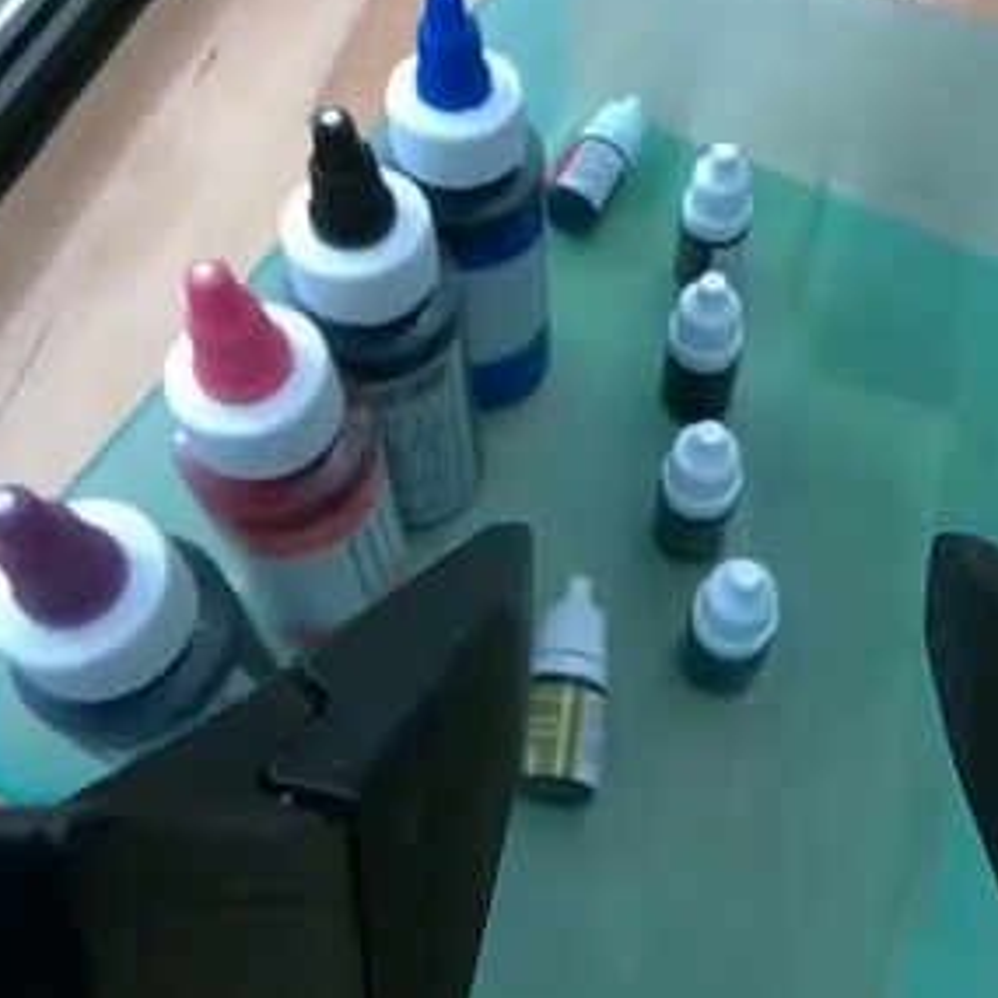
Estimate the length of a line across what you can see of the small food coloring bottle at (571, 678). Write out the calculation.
True size ≈ 5.1 cm
Opposite edges: (558, 804), (582, 577)
Apparent size = sqrt((582 - 558)^2 + (804 - 577)^2) = 228 px
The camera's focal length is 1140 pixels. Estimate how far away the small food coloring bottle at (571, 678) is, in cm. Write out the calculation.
Distance = focal length * true size / apparent size = 1140 * 5.1 / 228 = 25.5 cm
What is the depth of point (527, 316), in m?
0.275
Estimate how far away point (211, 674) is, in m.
0.184
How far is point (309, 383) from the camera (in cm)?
18.9
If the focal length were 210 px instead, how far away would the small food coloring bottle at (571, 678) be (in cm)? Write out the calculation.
Distance = focal length * true size / apparent size = 210 * 5.1 / 228 = 4.7 cm
